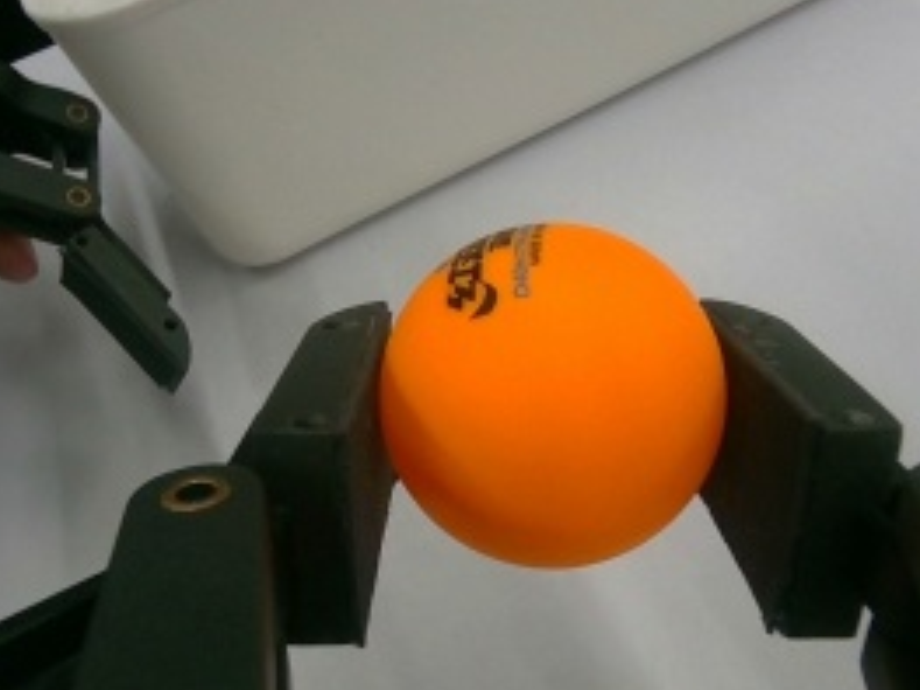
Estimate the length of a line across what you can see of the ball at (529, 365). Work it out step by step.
True span: about 4.1 cm
Edges: (445, 260), (659, 528)
Span in the image = sqrt((659 - 445)^2 + (528 - 260)^2) = 343 px
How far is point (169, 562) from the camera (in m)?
0.064
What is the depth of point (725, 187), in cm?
23.3
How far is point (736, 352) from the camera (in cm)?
9.3
